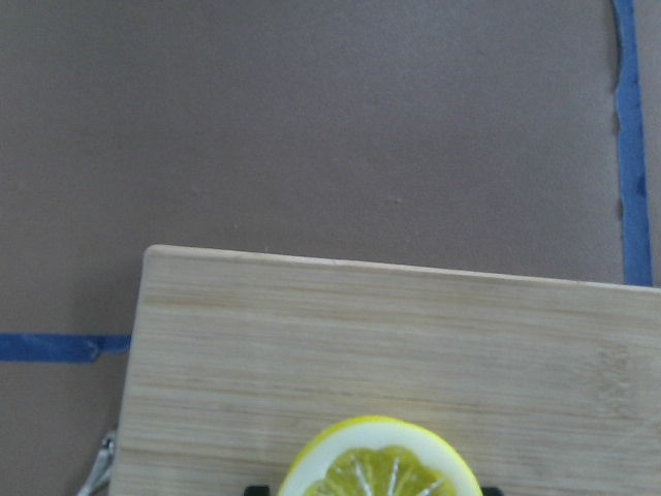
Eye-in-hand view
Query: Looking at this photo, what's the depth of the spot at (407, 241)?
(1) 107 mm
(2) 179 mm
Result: (2)
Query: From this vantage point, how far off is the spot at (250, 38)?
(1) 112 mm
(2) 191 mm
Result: (2)
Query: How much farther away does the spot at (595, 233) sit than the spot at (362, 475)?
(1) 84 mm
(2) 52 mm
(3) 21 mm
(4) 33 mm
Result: (2)
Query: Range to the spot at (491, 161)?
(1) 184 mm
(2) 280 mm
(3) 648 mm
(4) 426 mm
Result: (1)
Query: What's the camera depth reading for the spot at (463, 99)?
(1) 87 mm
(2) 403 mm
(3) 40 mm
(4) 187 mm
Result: (4)
